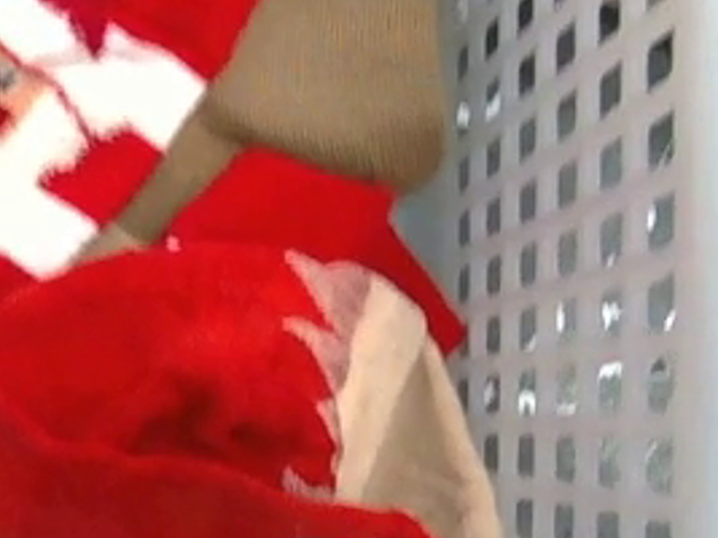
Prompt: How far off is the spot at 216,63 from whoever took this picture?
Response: 21.6 cm

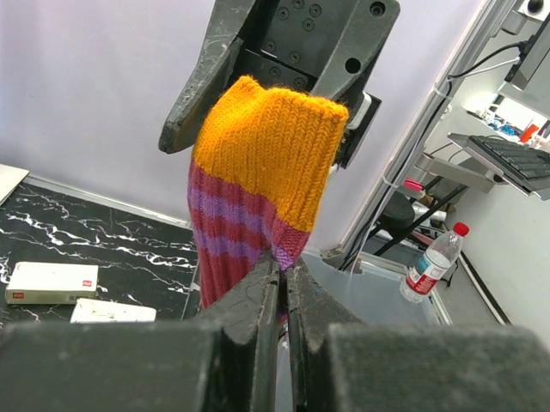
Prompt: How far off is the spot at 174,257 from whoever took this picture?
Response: 73.7 cm

